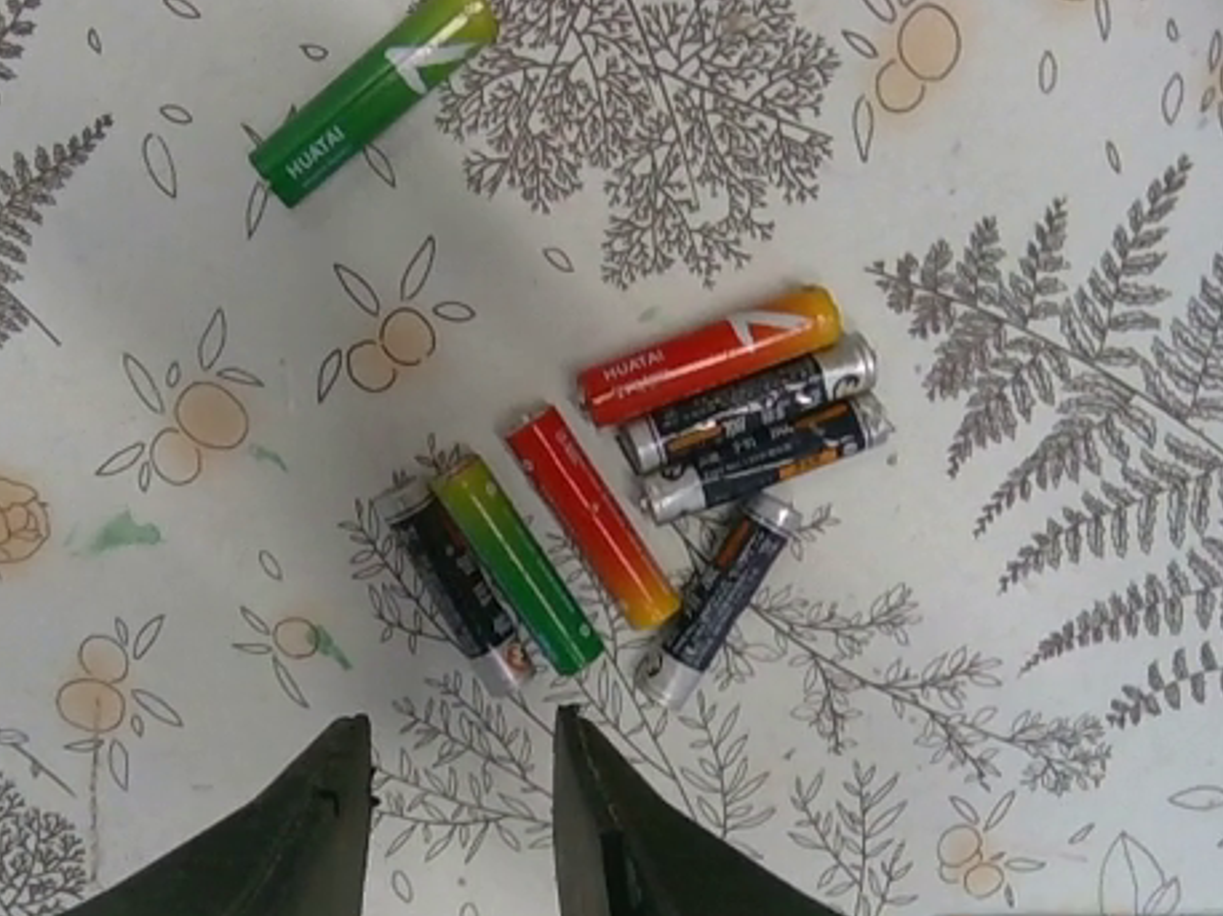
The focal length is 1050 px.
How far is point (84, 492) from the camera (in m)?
0.19
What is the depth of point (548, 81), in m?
0.17
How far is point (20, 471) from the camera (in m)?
0.18
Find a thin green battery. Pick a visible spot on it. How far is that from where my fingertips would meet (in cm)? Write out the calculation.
Where the fingertips would meet: at (461, 739), depth ≈ 14.9 cm
Thin green battery: at (436, 38), depth ≈ 15.6 cm
Forward = object depth - fingertip depth = 15.6 - 14.9 = 0.7 cm
Right of the fingertips ≈ -0.4 cm
Down from the fingertips ≈ -10.4 cm
Straight-line distance = sqrt(forward^2 + right^2 + down^2) = sqrt(0.7^2 + (-0.4)^2 + (-10.4)^2) = 10.4 cm
